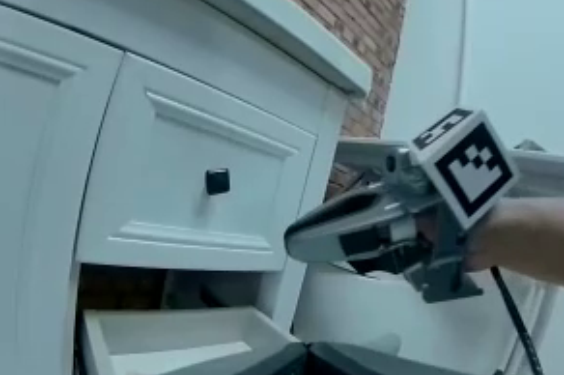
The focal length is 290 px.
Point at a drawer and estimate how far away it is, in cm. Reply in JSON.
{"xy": [147, 209], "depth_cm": 30.8}
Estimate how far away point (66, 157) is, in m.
0.243
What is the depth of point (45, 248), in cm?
23.9
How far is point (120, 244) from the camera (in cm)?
29.1
